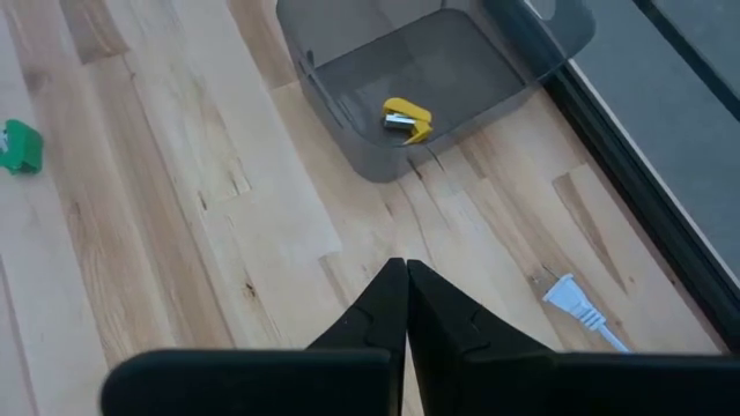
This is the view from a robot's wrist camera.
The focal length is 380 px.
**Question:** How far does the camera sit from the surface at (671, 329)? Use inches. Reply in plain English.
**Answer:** The camera sees the surface at (671, 329) at a depth of 11.2 in.

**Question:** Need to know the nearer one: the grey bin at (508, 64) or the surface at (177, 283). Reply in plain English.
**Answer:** Between the grey bin at (508, 64) and the surface at (177, 283), the lens is nearest to the surface at (177, 283).

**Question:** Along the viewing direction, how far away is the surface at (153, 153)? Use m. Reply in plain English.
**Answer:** From where the picture was taken, the surface at (153, 153) is about 0.295 m away.

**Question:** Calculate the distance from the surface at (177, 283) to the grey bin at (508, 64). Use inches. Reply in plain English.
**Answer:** A string stretched from the surface at (177, 283) to the grey bin at (508, 64) would measure 13.1 in.

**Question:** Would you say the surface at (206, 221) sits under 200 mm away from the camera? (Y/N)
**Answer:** N

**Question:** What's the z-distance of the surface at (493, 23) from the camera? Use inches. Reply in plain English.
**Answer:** The camera is separated from the surface at (493, 23) by 13.7 in.

